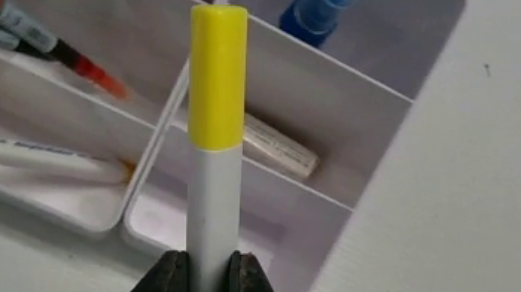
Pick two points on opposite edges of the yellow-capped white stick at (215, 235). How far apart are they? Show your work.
True size ≈ 1.2 cm
Opposite edges: (187, 234), (237, 236)
Size in pixels = √((237 − 187)² + (236 − 234)²) = 50 px
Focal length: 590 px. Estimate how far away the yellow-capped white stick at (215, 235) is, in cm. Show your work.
Depth = focal length × true size / size in pixels = 590 × 1.2 / 50 = 14.2 cm
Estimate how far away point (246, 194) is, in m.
0.31
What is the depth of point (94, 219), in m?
0.32
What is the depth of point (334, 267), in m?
0.36
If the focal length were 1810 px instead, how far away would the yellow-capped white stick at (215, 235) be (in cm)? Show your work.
Depth = focal length × true size / size in pixels = 1810 × 1.2 / 50 = 43.4 cm
